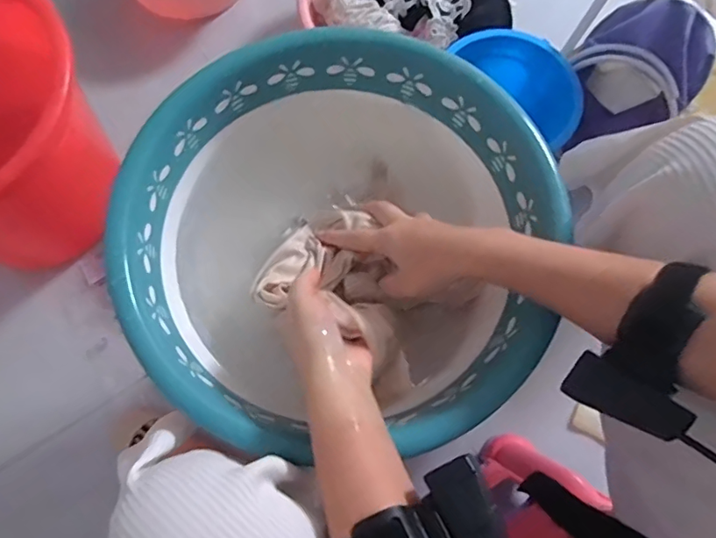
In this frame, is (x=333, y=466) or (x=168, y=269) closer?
(x=333, y=466)

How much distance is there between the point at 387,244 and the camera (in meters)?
0.435

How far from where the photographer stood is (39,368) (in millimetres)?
1108

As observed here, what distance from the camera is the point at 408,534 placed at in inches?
11.42

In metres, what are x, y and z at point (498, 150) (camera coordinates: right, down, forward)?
(0.123, -0.105, 0.479)

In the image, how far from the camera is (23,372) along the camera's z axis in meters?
1.076

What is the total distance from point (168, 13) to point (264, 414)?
29.38 inches

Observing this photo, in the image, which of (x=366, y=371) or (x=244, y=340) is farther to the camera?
(x=244, y=340)

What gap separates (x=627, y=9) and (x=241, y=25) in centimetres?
62.0

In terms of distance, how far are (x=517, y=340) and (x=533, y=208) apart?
0.117 m

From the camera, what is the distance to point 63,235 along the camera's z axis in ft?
2.267

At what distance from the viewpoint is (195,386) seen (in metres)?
0.382

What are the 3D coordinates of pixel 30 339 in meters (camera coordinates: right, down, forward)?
(-0.749, 0.160, 1.106)

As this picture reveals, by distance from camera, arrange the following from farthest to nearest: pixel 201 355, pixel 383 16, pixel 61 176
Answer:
1. pixel 383 16
2. pixel 61 176
3. pixel 201 355

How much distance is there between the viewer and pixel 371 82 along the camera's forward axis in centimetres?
50.8

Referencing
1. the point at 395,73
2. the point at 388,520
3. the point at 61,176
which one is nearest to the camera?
the point at 388,520

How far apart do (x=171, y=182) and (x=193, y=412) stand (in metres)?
0.213

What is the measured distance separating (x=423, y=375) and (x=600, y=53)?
1.901ft

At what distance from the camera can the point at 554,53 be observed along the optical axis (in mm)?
761

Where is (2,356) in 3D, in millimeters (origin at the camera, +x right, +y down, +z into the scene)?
(-776, 191, 1049)

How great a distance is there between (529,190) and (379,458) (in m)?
0.262

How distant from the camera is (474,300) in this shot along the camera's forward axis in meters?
0.502
